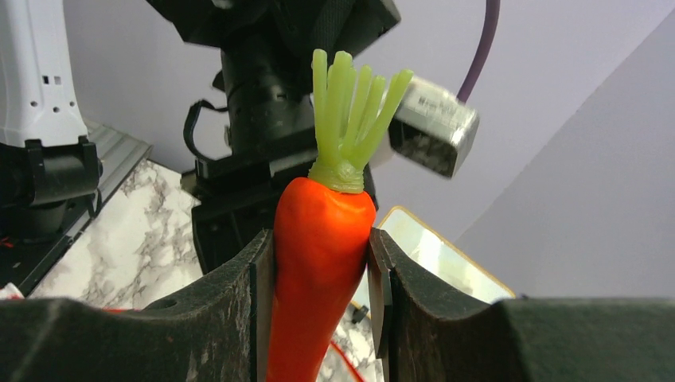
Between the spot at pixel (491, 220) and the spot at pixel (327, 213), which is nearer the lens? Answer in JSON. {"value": "spot at pixel (327, 213)"}
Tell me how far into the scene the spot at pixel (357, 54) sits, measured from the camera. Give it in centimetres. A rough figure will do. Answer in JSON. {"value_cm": 22}
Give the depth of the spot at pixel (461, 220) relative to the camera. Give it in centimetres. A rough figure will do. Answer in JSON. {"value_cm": 87}
